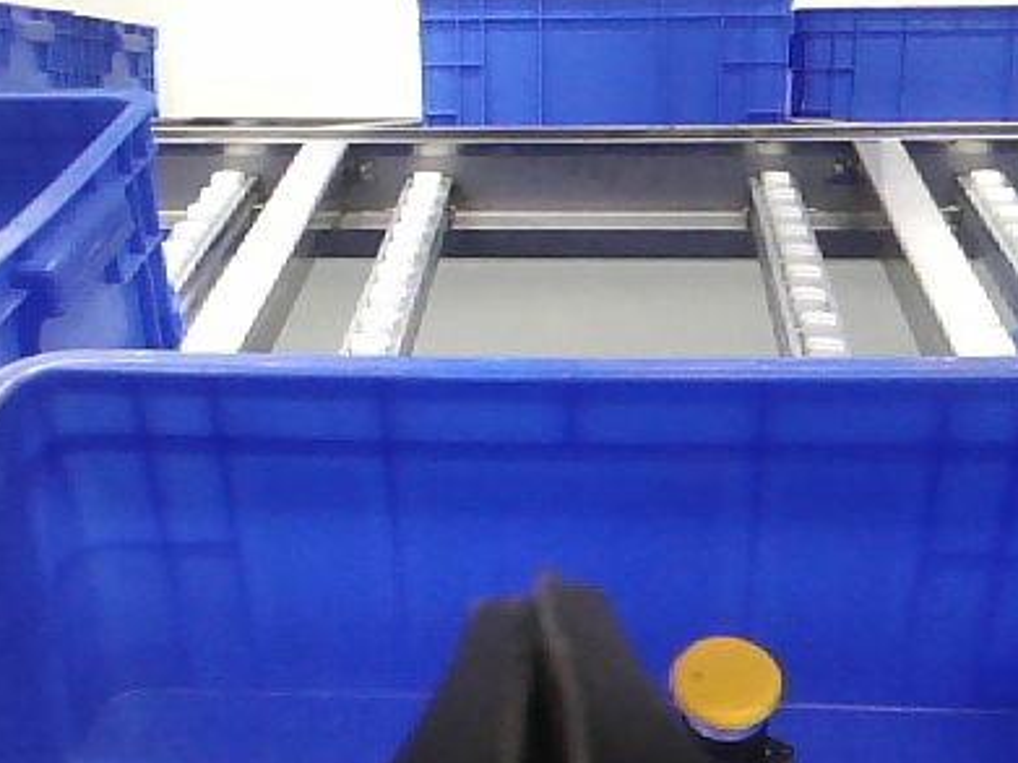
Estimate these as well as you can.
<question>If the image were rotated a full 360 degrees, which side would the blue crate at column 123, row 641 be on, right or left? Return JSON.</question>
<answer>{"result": "left"}</answer>
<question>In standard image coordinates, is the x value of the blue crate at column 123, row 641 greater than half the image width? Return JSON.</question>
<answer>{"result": "no"}</answer>
